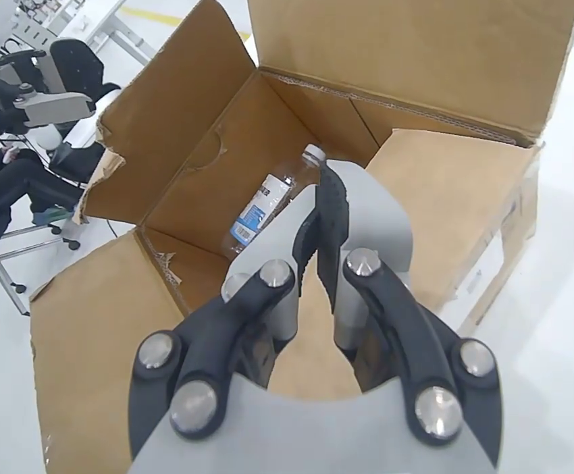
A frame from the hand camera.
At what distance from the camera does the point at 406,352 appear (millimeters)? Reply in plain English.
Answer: The estimated depth of the point at 406,352 from the camera is 69 mm.
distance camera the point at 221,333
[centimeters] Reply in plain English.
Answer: In this image, the depth of the point at 221,333 is roughly 7.7 cm.
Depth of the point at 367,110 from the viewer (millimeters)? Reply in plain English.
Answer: The point at 367,110 appears at a camera distance of 268 mm.
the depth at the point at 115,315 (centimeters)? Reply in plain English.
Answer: The point at 115,315 has a depth from the camera of 29.9 cm.
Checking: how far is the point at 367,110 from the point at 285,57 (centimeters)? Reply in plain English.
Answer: The actual distance between the point at 367,110 and the point at 285,57 is close to 11.4 cm.
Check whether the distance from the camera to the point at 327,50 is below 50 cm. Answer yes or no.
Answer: yes
